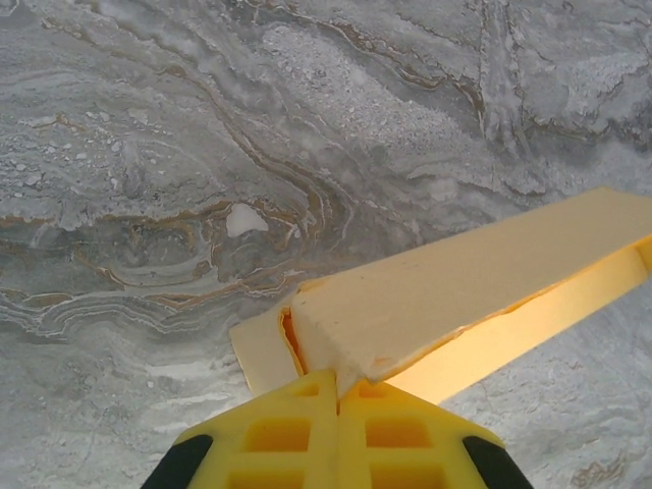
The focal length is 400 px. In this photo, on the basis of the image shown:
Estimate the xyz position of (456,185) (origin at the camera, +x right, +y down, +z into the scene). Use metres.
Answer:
(0.085, -0.040, 0.270)

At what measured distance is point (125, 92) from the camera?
0.672ft

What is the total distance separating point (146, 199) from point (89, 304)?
55 millimetres

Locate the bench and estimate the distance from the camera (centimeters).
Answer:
[306,122], 23.9 centimeters

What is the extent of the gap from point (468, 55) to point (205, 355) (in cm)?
28.3

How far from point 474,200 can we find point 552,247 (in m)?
0.142

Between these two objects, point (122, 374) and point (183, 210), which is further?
point (183, 210)

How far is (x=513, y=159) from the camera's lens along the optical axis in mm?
296

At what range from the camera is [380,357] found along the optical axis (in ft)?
0.293

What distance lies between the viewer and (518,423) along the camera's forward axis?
242 millimetres

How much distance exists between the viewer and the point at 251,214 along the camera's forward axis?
21.4 cm

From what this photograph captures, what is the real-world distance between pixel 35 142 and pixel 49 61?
44mm

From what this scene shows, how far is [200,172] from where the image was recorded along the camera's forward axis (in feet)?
0.686

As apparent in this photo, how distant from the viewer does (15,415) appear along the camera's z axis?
6.24 inches

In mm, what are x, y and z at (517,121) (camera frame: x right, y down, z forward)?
(144, -95, 307)

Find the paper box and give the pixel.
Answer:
(448, 295)

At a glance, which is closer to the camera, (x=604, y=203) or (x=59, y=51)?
(x=604, y=203)

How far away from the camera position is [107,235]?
0.610ft

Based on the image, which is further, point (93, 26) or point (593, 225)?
point (93, 26)
